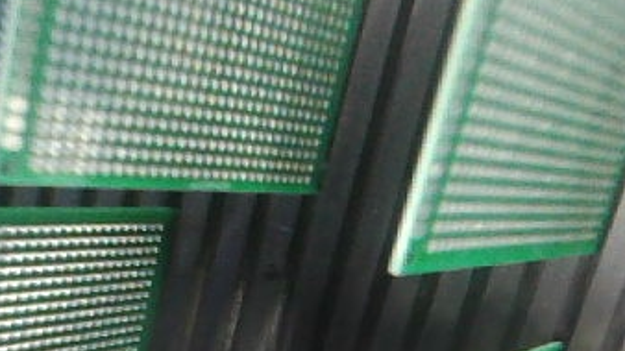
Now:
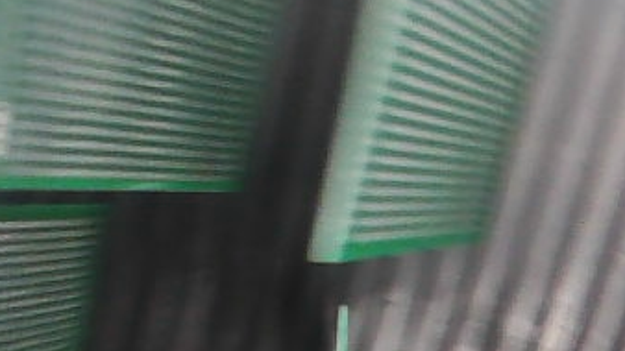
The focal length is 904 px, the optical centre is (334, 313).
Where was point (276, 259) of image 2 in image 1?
[357, 270]
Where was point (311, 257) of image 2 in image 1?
[390, 269]
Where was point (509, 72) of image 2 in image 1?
out of view
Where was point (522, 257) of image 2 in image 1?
out of view
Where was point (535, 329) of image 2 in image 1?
out of view
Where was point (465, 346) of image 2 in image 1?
out of view
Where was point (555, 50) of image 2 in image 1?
out of view
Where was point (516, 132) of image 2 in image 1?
out of view
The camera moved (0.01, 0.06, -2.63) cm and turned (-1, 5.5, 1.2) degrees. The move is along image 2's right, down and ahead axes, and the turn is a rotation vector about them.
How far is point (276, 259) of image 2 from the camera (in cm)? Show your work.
In image 1: (357, 270)
Lens distortion: small
Without the rotation = (357, 270) rotated by (1, -5.5, -1.2) degrees = (269, 254)
Parallax in x = 269 - 276 = -7 px, too small to triangulate
Depth by eye: about 21.1 cm
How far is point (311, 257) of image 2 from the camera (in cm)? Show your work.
In image 1: (390, 269)
Lens distortion: small
Without the rotation = (390, 269) rotated by (1, -5.5, -1.2) degrees = (302, 253)
Parallax in x = 302 - 311 = -9 px, too small to triangulate
Depth by eye: about 21.0 cm
